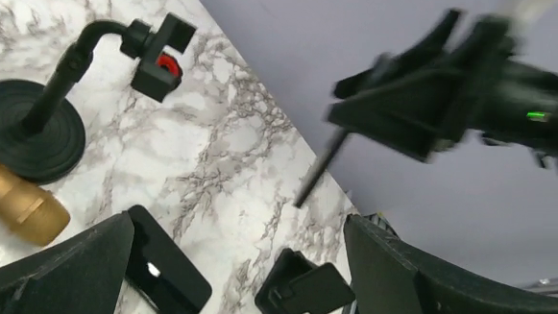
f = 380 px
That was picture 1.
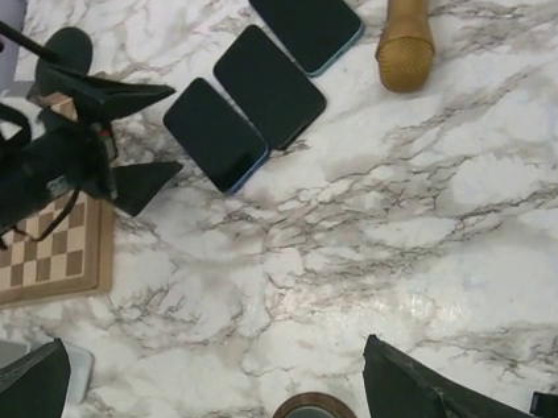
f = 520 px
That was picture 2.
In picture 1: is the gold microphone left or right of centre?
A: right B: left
B
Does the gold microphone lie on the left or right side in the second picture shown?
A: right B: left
A
